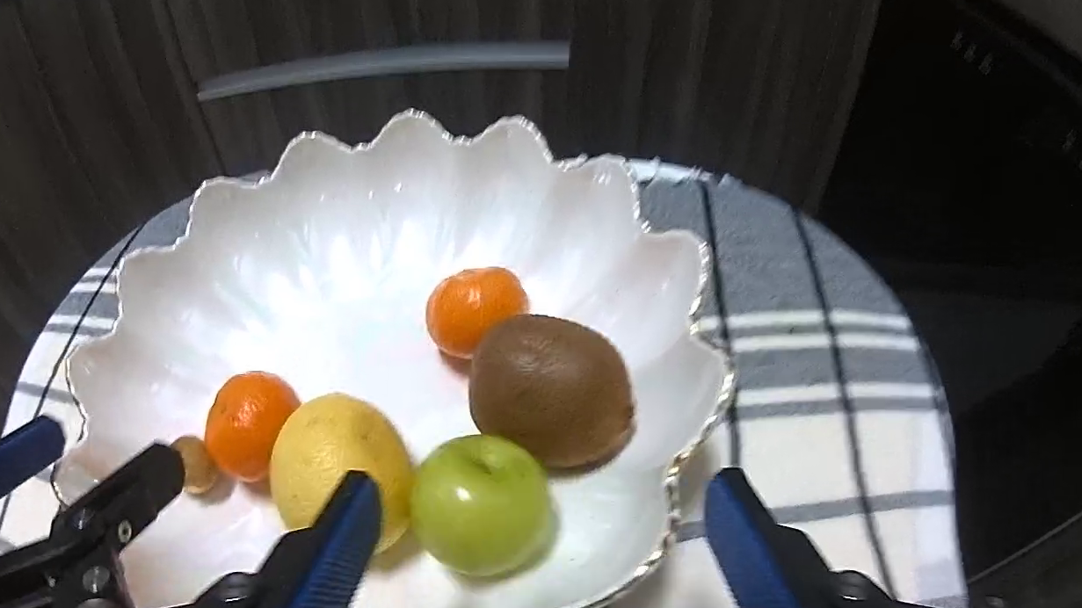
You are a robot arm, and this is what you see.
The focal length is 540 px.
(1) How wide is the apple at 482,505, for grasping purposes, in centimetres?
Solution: 4.7 cm
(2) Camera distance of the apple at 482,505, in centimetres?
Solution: 16.2 cm
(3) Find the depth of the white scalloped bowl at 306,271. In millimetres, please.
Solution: 281 mm
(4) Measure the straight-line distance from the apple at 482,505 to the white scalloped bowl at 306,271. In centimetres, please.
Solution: 18.6 cm
